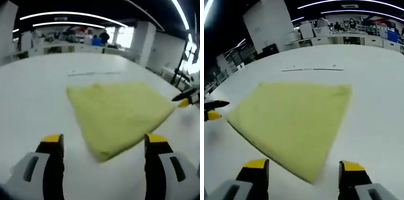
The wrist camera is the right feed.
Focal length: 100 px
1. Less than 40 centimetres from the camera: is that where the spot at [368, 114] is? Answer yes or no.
Yes
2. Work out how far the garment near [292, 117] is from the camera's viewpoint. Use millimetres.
Around 210 millimetres
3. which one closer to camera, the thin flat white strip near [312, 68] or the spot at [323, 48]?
The thin flat white strip near [312, 68]
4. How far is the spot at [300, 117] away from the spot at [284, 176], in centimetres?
Around 11.9 centimetres
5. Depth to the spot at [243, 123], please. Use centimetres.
Around 24.0 centimetres
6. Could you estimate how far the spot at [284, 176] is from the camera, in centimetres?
Around 11.8 centimetres
